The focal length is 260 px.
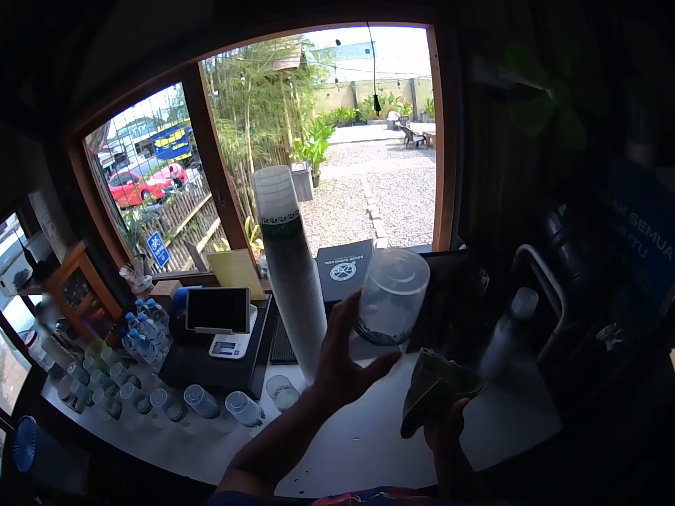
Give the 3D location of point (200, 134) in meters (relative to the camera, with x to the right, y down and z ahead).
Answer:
(-0.441, -0.383, 0.693)

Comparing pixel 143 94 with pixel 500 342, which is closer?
pixel 500 342

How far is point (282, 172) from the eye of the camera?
340 mm

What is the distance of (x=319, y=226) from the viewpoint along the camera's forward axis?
12.493 ft

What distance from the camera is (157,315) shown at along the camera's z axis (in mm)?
699

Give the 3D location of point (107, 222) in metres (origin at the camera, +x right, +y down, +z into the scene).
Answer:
(-1.037, -0.128, 0.820)

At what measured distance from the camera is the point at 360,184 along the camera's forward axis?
16.313ft

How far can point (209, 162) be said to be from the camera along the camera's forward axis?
0.749 m

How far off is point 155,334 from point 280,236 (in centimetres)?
64.3

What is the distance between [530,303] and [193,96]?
1.075 metres

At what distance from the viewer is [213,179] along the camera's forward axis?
786 mm

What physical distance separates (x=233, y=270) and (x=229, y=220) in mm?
185

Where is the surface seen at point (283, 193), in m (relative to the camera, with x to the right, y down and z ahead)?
(-0.075, -0.084, 0.353)

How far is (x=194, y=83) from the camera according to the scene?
587mm

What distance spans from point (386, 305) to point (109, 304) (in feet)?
3.788

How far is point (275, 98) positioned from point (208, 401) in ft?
14.428

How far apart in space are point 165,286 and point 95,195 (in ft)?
1.977

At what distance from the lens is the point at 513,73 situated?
0.451m

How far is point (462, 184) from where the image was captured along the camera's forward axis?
71.7cm
